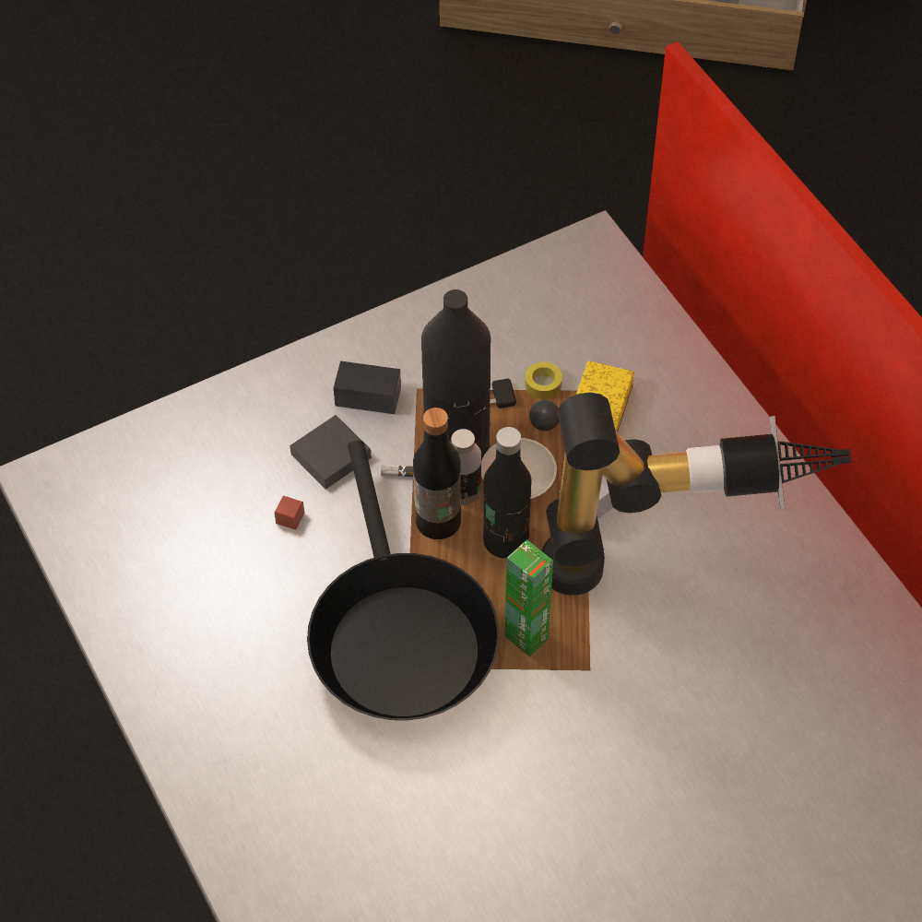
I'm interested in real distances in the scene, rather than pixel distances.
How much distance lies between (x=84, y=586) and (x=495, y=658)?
0.549 meters

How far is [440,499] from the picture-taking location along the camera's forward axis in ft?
8.098

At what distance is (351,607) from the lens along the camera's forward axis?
248.2 cm

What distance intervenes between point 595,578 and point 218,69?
2.111m

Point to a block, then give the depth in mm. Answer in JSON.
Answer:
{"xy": [367, 387], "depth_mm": 2636}

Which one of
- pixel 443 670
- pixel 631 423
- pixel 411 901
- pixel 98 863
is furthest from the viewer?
pixel 98 863

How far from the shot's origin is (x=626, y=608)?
248.5 cm

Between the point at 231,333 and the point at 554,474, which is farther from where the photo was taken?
the point at 231,333

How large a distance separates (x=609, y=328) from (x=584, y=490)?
48.2cm

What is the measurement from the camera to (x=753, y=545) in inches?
99.95

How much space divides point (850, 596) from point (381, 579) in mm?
605

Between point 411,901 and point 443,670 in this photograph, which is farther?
point 443,670

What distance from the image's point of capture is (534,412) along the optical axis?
8.594 ft

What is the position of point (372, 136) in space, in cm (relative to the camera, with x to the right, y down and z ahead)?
(-18.8, -68.4, 408.3)

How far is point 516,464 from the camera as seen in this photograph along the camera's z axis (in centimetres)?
238.4

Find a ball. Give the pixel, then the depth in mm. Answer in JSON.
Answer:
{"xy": [544, 415], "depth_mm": 2613}

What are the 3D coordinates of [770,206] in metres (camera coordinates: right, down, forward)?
(0.415, -0.342, 2.596)

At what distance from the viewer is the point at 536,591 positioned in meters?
2.322

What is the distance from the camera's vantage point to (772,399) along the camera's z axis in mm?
2833
